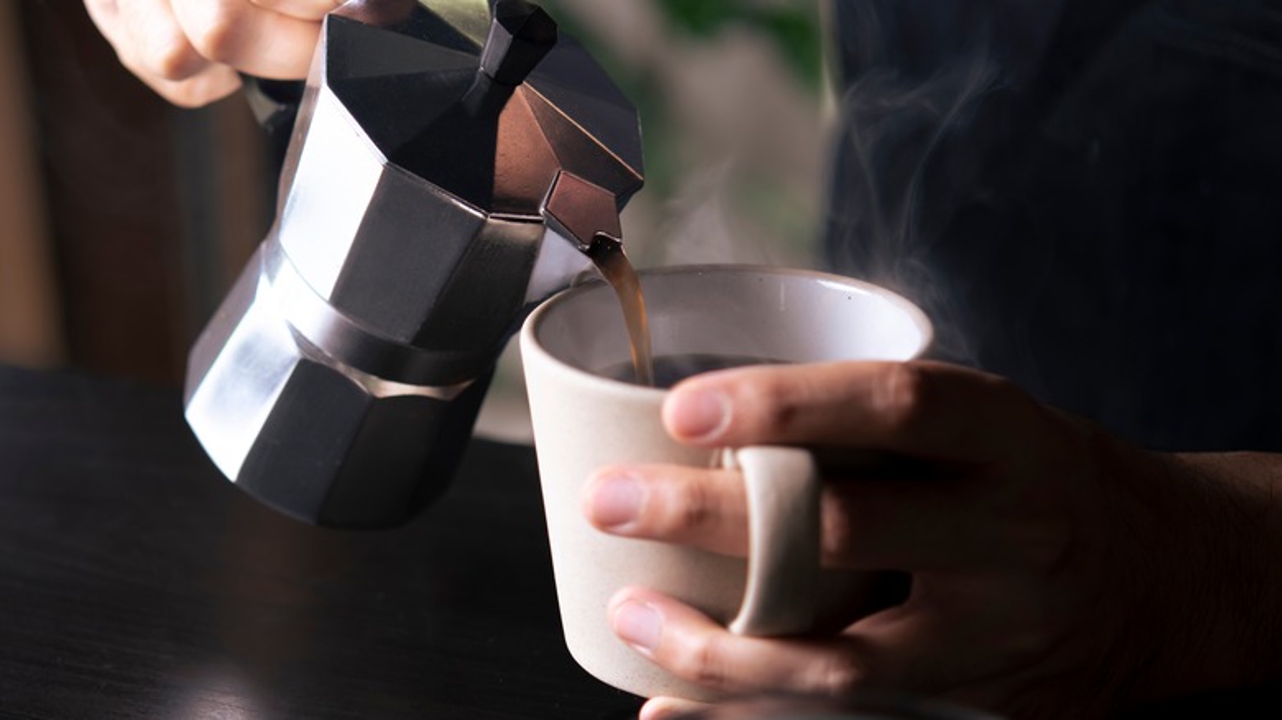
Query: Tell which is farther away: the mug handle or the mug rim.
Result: My answer is the mug rim.
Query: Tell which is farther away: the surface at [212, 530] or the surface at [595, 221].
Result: My answer is the surface at [212, 530].
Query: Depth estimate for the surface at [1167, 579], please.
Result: Its depth is about 57.2 cm.
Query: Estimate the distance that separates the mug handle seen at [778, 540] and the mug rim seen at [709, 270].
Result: 11.2 cm or so.
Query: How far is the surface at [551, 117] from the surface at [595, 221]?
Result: About 3.2 cm, straight-line.
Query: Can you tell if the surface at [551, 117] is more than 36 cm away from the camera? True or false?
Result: True
